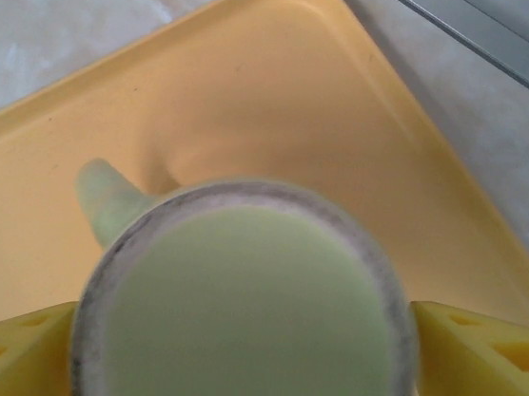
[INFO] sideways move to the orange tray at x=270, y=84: Right: 12mm
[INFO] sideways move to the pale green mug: Left: 4mm
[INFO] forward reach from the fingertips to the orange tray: 115mm
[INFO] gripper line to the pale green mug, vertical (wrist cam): Up: 19mm
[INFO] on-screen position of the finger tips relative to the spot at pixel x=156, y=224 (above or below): Below
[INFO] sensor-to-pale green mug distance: 76mm
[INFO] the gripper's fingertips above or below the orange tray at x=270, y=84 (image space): Below
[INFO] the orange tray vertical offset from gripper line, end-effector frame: Up: 35mm
